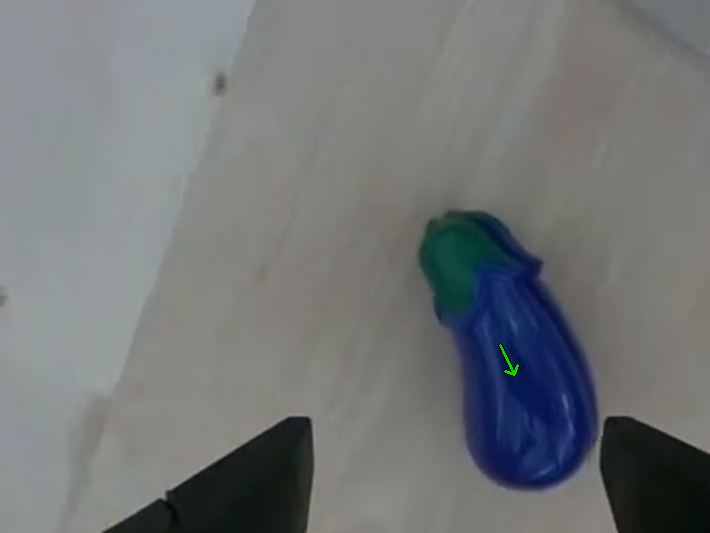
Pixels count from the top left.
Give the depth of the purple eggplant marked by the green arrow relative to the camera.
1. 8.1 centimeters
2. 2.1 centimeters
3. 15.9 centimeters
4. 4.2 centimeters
3.
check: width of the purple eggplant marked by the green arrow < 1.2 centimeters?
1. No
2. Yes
1.
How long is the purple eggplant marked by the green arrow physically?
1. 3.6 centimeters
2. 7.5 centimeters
2.
